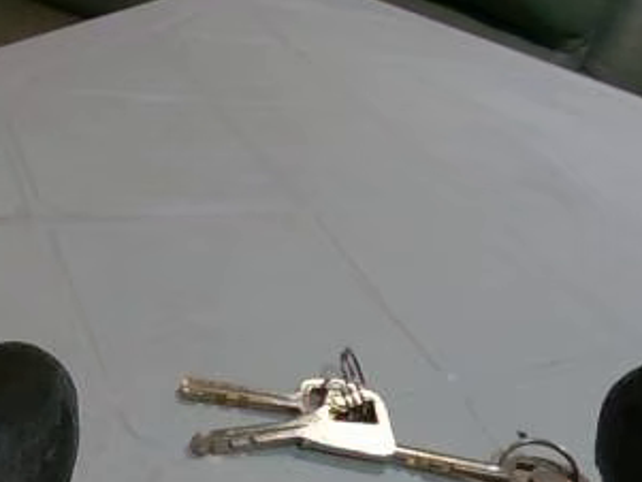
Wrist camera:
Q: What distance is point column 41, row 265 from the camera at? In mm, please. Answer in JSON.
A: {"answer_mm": 267}
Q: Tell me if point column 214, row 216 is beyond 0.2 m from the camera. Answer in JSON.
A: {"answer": true}
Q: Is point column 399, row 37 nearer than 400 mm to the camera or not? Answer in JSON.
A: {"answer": false}
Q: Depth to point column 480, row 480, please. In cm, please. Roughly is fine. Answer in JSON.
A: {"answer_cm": 23}
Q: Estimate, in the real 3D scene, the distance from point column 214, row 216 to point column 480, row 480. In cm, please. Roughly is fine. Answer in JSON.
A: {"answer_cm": 15}
